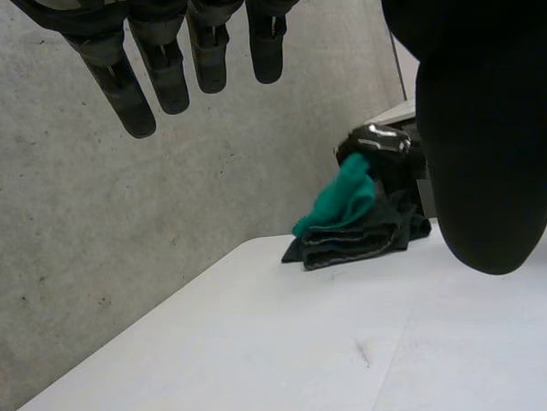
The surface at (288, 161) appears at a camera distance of 1.262 metres.
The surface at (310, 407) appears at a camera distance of 0.358 metres.
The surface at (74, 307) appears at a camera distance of 0.642 metres.
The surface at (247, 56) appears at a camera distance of 1.145 metres.
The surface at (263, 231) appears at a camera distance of 1.103 metres.
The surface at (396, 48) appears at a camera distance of 2.498 metres.
